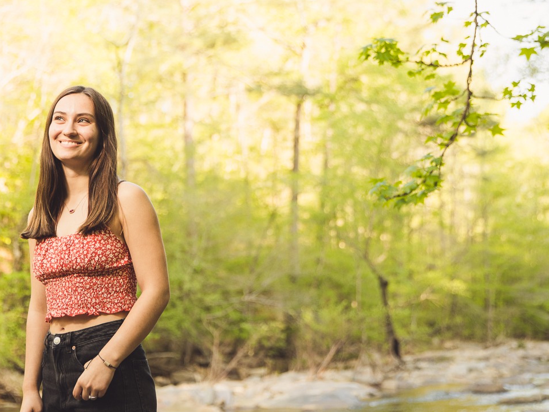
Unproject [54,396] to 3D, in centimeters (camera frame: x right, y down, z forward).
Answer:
(-65, 56, 213)

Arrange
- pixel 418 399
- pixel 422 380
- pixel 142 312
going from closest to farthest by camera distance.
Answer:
pixel 142 312, pixel 418 399, pixel 422 380

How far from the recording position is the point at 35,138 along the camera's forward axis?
1774 centimetres

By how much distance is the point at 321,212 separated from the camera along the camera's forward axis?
20.5 meters

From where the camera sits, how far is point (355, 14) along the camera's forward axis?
2369 centimetres

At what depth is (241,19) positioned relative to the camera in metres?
22.1

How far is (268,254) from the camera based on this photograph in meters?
19.1

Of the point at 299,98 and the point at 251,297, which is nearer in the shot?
the point at 251,297

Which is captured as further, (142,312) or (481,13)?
(481,13)

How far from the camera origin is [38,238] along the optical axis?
227cm

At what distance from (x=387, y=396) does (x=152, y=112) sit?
442 inches

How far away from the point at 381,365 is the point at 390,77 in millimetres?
8032

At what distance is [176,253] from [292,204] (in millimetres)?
4646

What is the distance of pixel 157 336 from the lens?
55.3 ft

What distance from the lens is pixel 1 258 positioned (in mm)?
17269

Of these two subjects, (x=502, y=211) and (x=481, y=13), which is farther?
(x=502, y=211)

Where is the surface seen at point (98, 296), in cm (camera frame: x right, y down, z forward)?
(-52, 27, 212)

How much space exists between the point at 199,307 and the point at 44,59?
7.26 metres

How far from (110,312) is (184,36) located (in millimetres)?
17698

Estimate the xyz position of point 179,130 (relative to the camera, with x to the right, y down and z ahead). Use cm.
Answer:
(-330, -261, 2517)

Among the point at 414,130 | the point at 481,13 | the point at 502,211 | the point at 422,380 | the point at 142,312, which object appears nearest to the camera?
the point at 142,312

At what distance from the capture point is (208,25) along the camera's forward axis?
20.4 m

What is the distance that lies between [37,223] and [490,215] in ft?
87.9
